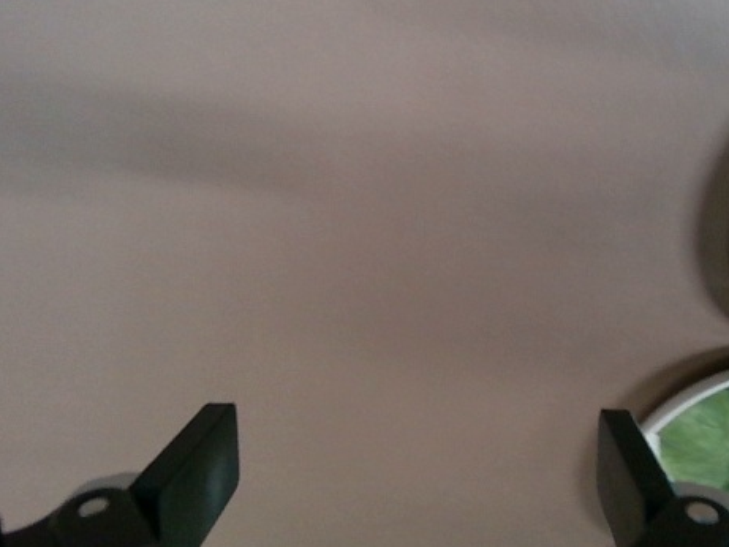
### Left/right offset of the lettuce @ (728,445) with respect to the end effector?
7.4 inches right

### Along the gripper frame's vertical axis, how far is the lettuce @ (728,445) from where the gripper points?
4.5 inches down

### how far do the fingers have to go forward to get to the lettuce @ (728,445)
~8.9 inches

